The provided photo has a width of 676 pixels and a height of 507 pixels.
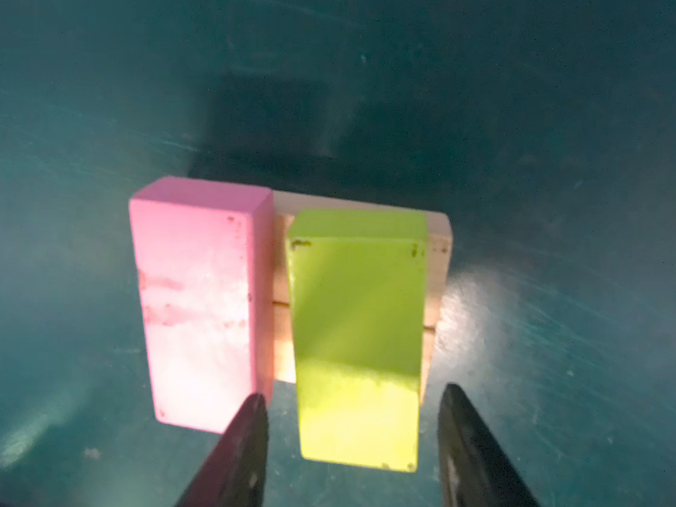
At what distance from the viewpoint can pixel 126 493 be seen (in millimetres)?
182

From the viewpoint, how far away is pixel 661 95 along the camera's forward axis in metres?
0.084

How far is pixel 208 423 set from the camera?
11.0cm

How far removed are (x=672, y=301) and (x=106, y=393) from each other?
18.6cm

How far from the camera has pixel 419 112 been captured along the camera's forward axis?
0.308ft

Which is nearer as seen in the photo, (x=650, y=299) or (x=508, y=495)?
(x=508, y=495)

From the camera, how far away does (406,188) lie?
103mm

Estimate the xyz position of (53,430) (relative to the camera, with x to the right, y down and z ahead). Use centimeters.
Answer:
(-11.4, 6.5, 17.2)

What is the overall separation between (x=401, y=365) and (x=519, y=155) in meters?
0.055

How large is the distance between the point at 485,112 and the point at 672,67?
1.58 inches

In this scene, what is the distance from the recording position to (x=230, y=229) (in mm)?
84

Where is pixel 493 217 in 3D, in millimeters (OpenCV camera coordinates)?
(41, -9, 103)

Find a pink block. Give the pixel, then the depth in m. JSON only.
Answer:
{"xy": [196, 291], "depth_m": 0.092}

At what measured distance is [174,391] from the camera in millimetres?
107

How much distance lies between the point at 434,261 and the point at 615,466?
9.6cm

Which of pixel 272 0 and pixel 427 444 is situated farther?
pixel 427 444

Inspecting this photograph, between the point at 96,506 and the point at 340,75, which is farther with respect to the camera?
the point at 96,506

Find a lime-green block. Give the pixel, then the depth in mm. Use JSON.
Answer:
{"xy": [357, 302], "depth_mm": 87}

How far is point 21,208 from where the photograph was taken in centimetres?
12.6
